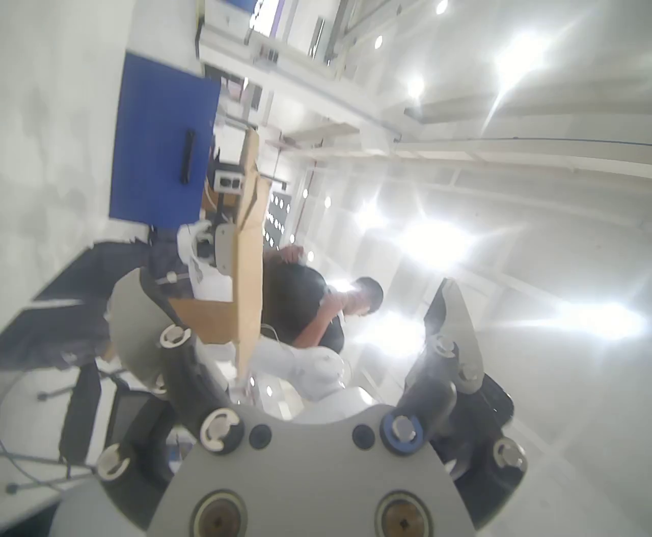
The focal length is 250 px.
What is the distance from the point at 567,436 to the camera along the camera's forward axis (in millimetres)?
3476

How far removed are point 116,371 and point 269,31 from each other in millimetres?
6853

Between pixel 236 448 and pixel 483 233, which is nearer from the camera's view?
pixel 236 448

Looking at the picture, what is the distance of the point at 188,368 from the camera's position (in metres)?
0.070

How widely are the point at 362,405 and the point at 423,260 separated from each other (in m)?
5.853

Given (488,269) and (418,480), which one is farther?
(488,269)

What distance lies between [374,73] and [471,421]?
7.820 m

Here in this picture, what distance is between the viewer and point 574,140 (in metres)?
3.339

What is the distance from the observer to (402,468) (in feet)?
0.170

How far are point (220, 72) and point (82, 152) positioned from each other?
712.0 centimetres

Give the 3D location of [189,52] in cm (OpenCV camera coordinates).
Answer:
(-239.3, -406.7, 429.9)

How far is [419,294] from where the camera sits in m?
5.730

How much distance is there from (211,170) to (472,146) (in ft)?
19.115

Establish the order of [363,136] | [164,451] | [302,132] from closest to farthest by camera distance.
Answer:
[164,451] → [363,136] → [302,132]

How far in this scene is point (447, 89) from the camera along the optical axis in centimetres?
485.8

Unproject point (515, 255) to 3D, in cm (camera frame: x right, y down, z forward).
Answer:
(374.0, -25.2, 444.0)

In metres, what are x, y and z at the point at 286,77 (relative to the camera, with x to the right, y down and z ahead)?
(-0.669, -4.187, 5.177)

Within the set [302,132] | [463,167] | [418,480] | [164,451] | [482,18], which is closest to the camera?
[418,480]

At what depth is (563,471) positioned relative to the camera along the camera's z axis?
3.397 meters

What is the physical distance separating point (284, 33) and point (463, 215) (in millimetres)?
5704

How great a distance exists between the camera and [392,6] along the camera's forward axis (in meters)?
4.180

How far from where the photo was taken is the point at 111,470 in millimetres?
61

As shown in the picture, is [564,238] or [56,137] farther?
[564,238]
